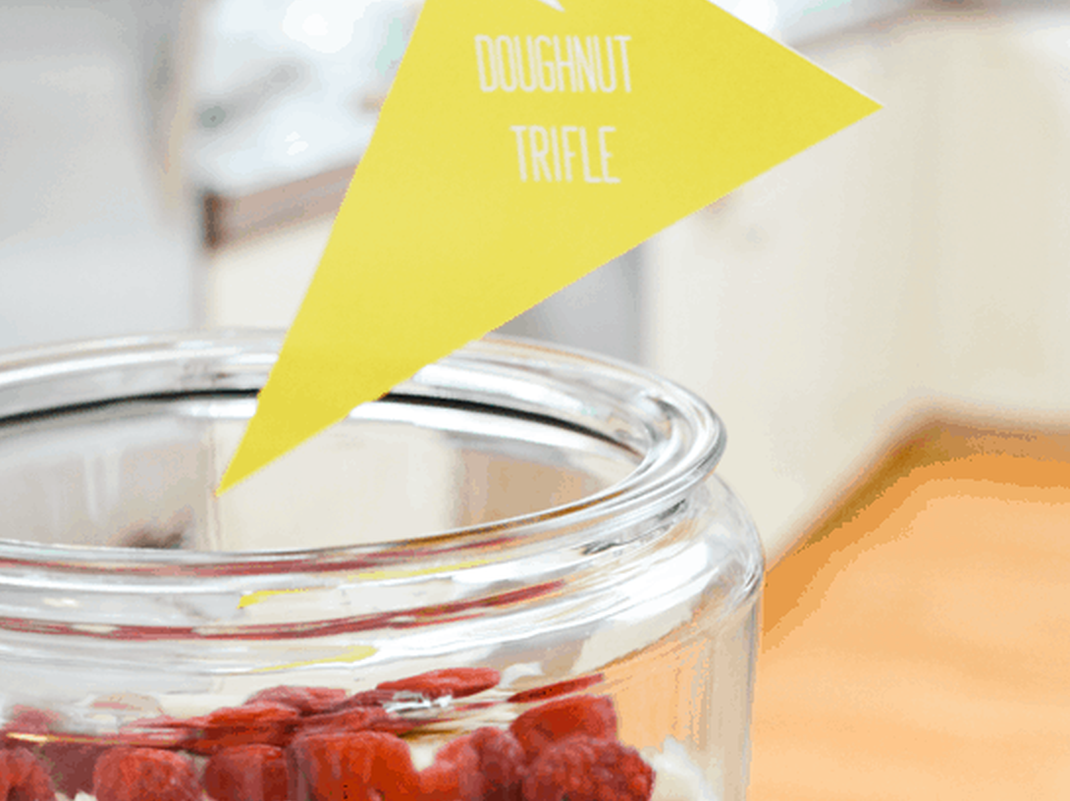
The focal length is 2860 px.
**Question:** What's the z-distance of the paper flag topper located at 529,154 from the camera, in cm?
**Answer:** 46.8

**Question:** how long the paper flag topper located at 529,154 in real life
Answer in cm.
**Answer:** 11.1

